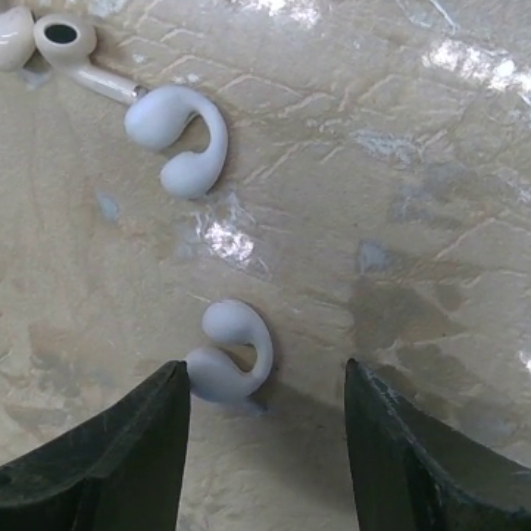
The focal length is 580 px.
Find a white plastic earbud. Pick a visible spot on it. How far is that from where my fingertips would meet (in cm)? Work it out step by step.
Where the fingertips would meet: at (265, 374), depth ≈ 14.9 cm
White plastic earbud: at (231, 324), depth ≈ 15.9 cm
Forward = object depth - fingertip depth = 15.9 - 14.9 = 1.0 cm
Right of the fingertips ≈ -0.9 cm
Down from the fingertips ≈ -1.3 cm
Total distance = sqrt(forward^2 + right^2 + down^2) = sqrt(1.0^2 + (-0.9)^2 + (-1.3)^2) = 1.9 cm
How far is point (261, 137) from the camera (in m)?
0.148
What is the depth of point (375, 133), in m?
0.139
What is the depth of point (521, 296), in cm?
13.8
